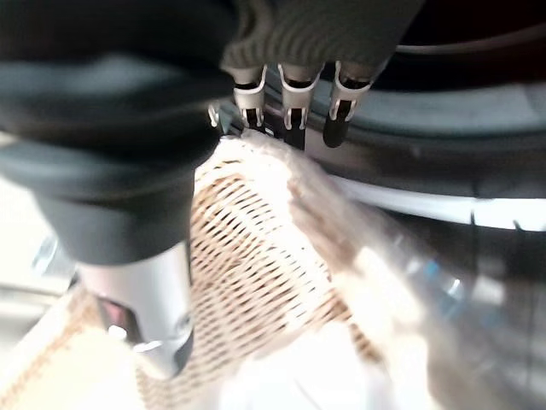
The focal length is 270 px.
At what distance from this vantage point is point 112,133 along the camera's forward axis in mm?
52

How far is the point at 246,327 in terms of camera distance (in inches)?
8.73

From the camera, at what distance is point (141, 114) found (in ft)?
0.17

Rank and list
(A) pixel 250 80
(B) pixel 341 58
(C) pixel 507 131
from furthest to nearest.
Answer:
(C) pixel 507 131 → (A) pixel 250 80 → (B) pixel 341 58

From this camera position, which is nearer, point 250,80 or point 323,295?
point 250,80

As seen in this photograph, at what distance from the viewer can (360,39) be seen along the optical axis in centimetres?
7.4

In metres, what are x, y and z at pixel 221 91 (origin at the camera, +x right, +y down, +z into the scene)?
(-0.009, -0.028, 0.061)

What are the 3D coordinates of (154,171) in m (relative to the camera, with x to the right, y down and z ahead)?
(-0.024, -0.010, 0.060)

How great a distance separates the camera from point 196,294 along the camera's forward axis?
0.24 metres

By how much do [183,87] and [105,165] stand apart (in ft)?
0.07

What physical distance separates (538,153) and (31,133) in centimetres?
26.7

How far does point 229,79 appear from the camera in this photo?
0.06 m

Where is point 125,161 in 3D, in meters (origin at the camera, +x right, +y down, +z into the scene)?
(-0.028, -0.012, 0.057)

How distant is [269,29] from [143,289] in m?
0.08

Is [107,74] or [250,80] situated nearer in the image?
[107,74]

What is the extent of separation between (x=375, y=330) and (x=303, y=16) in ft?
0.64

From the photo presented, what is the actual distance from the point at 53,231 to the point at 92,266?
0.01 m

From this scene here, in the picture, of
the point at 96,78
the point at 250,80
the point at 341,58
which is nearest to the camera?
the point at 96,78

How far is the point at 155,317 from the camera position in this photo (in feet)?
0.28

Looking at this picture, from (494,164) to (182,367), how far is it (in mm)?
239

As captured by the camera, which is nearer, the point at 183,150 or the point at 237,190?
the point at 183,150

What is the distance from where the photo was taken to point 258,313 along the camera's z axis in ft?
0.72

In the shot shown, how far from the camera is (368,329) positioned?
7.69 inches
